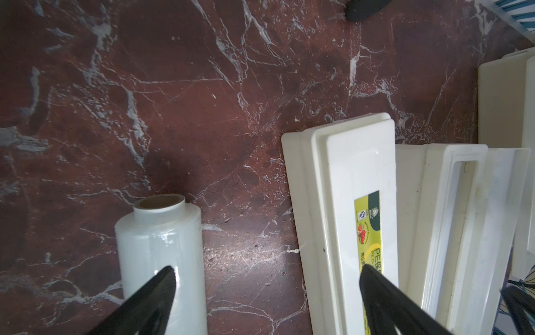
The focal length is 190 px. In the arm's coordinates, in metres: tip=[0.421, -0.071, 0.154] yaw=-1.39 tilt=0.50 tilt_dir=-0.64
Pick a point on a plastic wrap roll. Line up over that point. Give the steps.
Plastic wrap roll: at (158, 233)
Spot straight below the gripper: (224, 198)
Gap right in the picture ≈ -0.060 m
Gap up in the picture ≈ -0.003 m
Picture right, in the arm's axes = (cos(yaw), sin(yaw)) = (cos(-1.39), sin(-1.39)) = (0.180, -0.984)
Picture up, in the arm's axes = (-sin(yaw), cos(yaw)) = (0.984, 0.180)
Move = gap right · picture right + gap up · picture up = -0.060 · (0.180, -0.984) + (-0.003) · (0.984, 0.180) = (-0.014, 0.058) m
New position = tip + move = (0.421, -0.071) + (-0.014, 0.058) = (0.407, -0.013) m
Length of the move = √((-0.014)² + 0.058²) = 0.060 m
Lined up before moving (within 0.02 m)? 0.060 ≥ 0.02, so no
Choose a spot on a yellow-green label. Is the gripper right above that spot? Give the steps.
Yellow-green label: at (366, 204)
Spot straight below the gripper: (224, 198)
Gap right in the picture ≈ 0.114 m
Gap up in the picture ≈ 0.008 m (measured parallel to the ground, though from here the point appears below the landing spot)
Picture right, in the arm's axes = (cos(yaw), sin(yaw)) = (cos(-1.39), sin(-1.39)) = (0.180, -0.984)
Picture up, in the arm's axes = (-sin(yaw), cos(yaw)) = (0.984, 0.180)
Move = gap right · picture right + gap up · picture up = 0.114 · (0.180, -0.984) + 0.008 · (0.984, 0.180) = (0.028, -0.111) m
New position = tip + move = (0.421, -0.071) + (0.028, -0.111) = (0.449, -0.182) m
Length of the move = √(0.028² + (-0.111)²) = 0.114 m
Lined up (within 0.02 m)? 0.114 ≥ 0.02, so no
